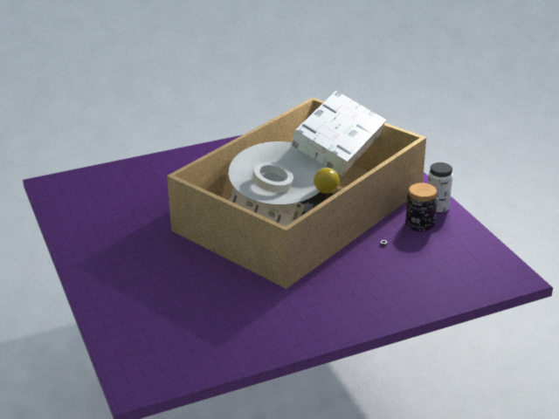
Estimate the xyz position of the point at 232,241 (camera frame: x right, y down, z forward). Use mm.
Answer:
(-117, 80, 2373)

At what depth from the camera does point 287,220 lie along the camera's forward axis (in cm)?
245.5

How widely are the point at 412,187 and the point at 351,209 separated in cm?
19.1

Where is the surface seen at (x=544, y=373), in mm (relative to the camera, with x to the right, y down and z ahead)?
(859, 531, 3075)

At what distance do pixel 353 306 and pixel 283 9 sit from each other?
3940 mm

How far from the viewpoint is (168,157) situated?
9.416 feet

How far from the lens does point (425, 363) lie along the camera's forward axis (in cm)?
311.9

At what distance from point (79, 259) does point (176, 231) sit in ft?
0.874

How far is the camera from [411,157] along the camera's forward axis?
2.579 metres

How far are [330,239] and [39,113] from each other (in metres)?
2.718

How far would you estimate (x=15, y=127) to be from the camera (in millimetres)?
4571

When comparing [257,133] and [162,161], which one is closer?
[257,133]

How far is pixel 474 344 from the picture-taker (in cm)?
319.8

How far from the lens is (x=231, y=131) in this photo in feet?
14.832

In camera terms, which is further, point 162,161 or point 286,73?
point 286,73

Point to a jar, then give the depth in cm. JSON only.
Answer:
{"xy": [441, 184], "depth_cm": 253.9}

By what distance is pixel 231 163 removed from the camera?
255.1 cm

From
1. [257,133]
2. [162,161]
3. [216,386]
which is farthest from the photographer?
[162,161]
